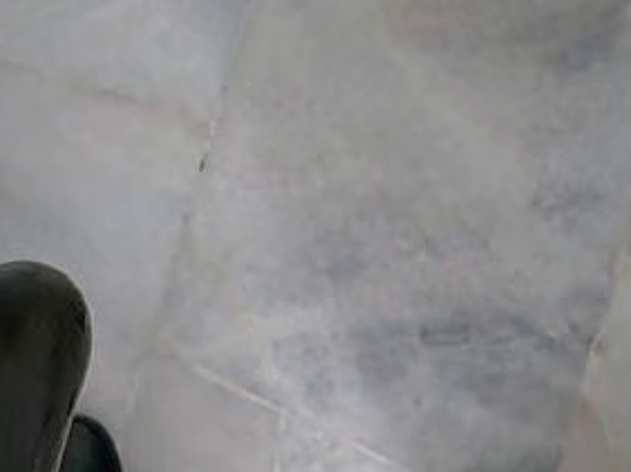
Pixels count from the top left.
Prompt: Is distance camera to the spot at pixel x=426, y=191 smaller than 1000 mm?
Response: Yes

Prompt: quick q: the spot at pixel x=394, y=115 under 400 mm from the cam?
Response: No

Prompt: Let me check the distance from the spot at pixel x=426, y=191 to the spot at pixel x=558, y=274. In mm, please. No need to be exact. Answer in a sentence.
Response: The spot at pixel x=426, y=191 and the spot at pixel x=558, y=274 sit about 117 mm from each other.

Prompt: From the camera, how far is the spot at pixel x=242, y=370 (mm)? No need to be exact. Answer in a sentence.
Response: The camera is separated from the spot at pixel x=242, y=370 by 640 mm.

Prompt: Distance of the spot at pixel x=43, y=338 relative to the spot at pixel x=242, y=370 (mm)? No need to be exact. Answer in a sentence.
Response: Measured point to point, the spot at pixel x=242, y=370 and the spot at pixel x=43, y=338 are 558 mm apart.

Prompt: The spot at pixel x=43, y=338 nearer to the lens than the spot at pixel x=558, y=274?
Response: Yes

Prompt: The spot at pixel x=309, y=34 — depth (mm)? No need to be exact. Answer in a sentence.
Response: From the lens, the spot at pixel x=309, y=34 is about 669 mm away.

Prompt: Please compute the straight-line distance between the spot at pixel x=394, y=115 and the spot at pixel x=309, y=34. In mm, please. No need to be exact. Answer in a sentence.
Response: The 3D distance between the spot at pixel x=394, y=115 and the spot at pixel x=309, y=34 comes to 84 mm.

